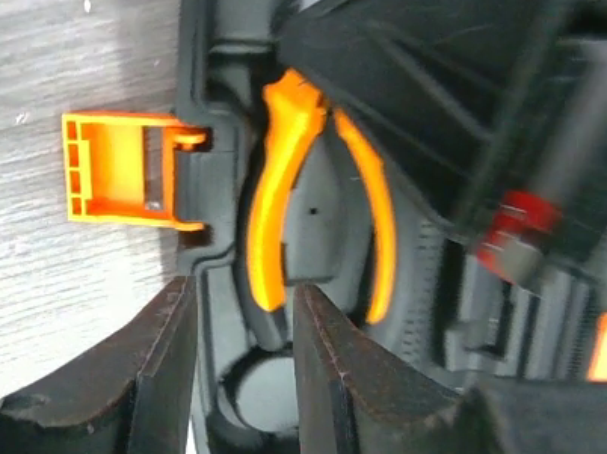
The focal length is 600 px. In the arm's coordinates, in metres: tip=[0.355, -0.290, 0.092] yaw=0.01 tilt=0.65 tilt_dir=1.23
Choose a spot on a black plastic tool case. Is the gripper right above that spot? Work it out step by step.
Black plastic tool case: at (456, 323)
Going straight down, the gripper lands at: (210, 241)
Offset right in the image: about 0.102 m
Offset up in the image: about -0.046 m
Image right, in the arm's axes = (cos(yaw), sin(yaw)) = (cos(0.01), sin(0.01)) = (1.000, 0.010)
Image up, in the arm's axes = (-sin(yaw), cos(yaw)) = (-0.010, 1.000)
Move = offset right * image right + offset up * image up = 0.102 * (1.000, 0.010) + (-0.046) * (-0.010, 1.000) = (0.102, -0.045) m
Goal = tip + move = (0.355, -0.290) + (0.102, -0.045) = (0.457, -0.335) m
Length of the move = sqrt(0.102^2 + (-0.045)^2) = 0.111 m
Lined up (within 0.02 m)? 0.111 >= 0.02, so no
